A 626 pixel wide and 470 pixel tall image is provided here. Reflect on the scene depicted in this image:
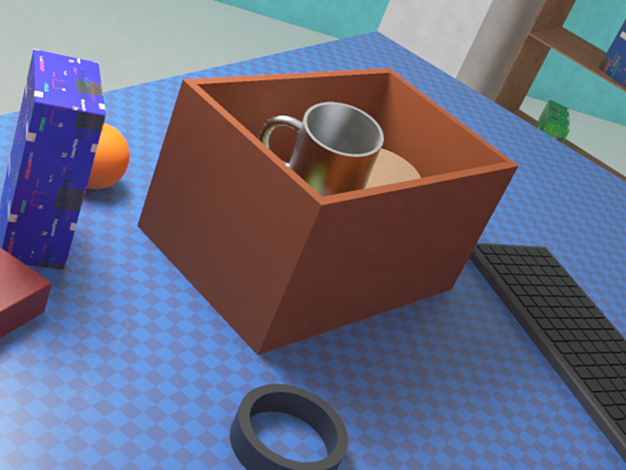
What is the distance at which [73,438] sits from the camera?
72.2cm

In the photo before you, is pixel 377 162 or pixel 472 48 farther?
pixel 472 48

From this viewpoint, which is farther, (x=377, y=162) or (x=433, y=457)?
(x=377, y=162)

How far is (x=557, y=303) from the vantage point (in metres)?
1.11

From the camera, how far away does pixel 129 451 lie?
73.0 cm

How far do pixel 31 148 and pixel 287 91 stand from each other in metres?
0.29

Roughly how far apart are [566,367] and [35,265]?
0.55m

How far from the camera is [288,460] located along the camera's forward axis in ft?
2.45

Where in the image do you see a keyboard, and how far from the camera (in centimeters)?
(596, 362), 103.4 centimeters

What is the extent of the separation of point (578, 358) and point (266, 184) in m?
0.42

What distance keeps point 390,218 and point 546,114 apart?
2.04 meters

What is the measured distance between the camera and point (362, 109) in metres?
1.09

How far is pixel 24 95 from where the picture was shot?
33.55 inches

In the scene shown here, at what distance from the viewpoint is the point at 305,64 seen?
1.47m

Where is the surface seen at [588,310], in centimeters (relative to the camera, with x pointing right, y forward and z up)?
(32.4, 112.4, -8.8)

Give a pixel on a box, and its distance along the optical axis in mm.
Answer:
[51,158], 804 mm

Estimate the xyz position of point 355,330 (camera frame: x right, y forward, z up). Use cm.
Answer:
(4.2, 95.7, -9.5)

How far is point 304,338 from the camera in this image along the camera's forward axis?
0.91 meters

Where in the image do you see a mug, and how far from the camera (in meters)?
(337, 135), 0.966 meters
